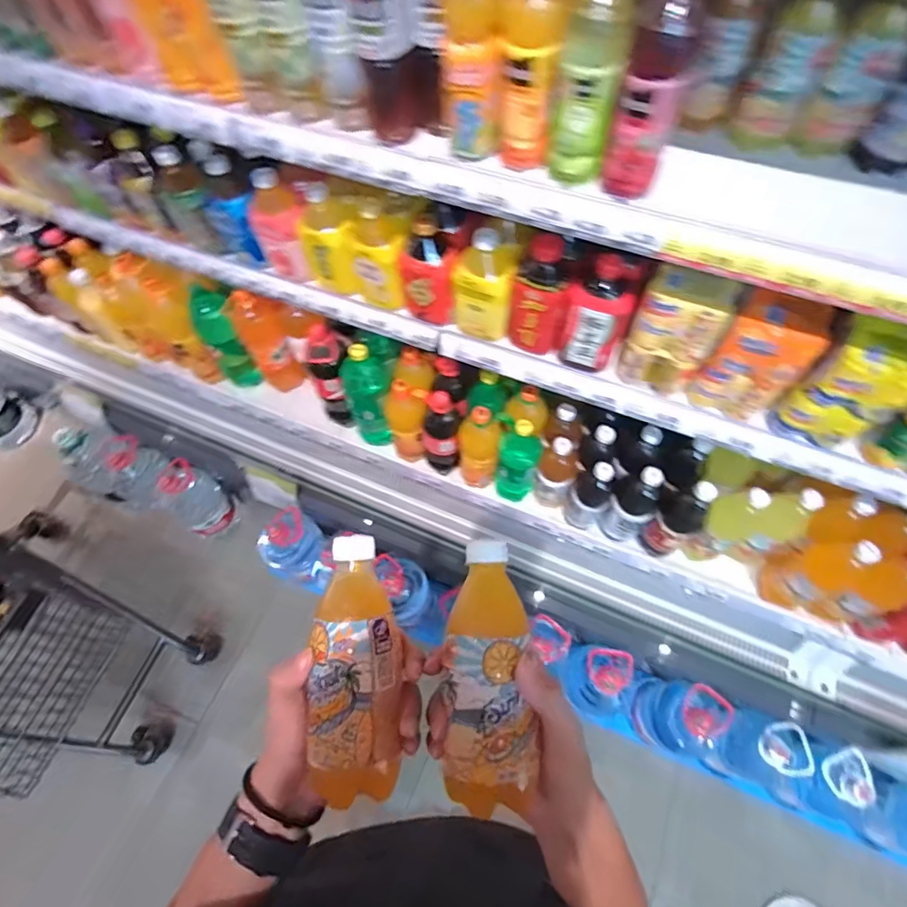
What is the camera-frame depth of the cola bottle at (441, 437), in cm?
113.5
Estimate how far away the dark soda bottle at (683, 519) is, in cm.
101.8
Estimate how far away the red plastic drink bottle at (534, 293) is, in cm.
81.4
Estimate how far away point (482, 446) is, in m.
1.074
